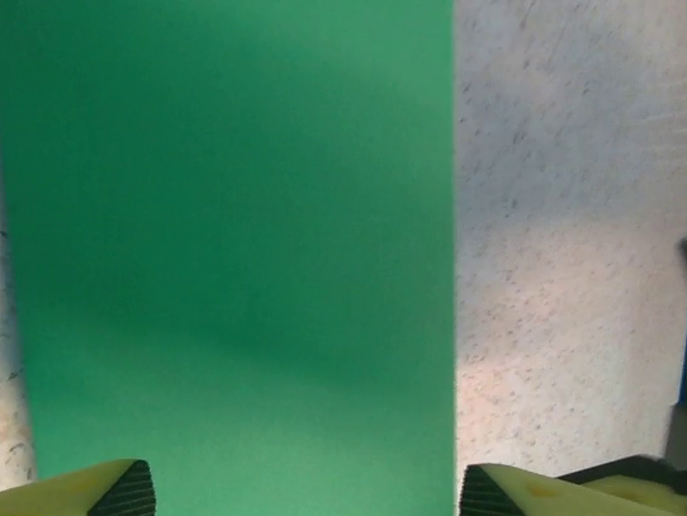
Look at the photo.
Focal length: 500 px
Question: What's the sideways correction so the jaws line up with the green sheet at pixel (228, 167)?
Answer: left by 0.9in

